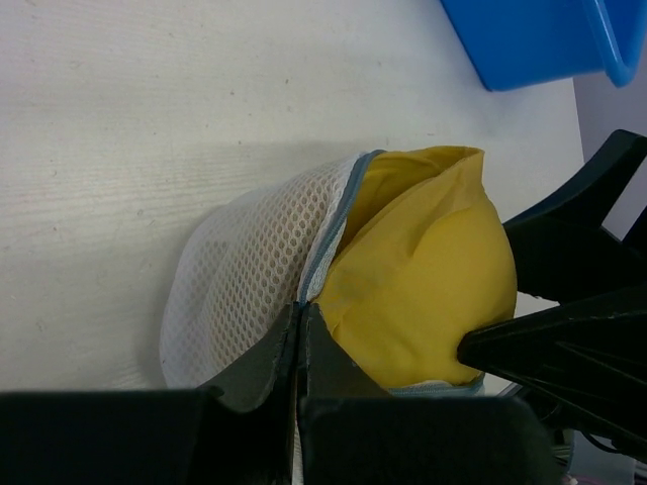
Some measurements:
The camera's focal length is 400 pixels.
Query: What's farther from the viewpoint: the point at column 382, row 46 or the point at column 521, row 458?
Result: The point at column 382, row 46.
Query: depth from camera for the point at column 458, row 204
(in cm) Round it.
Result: 17 cm.
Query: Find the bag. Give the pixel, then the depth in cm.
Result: column 243, row 273, 16 cm
